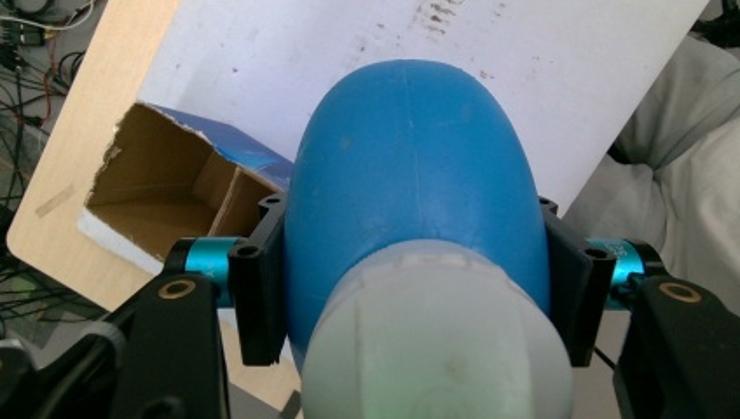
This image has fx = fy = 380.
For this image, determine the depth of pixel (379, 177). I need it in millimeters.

81 mm

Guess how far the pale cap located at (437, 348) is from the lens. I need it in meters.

0.051 m

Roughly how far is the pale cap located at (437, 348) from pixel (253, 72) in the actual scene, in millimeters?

444 mm

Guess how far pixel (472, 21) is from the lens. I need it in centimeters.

41.2 cm

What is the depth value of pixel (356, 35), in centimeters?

42.1 cm

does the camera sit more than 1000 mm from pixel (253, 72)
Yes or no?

no

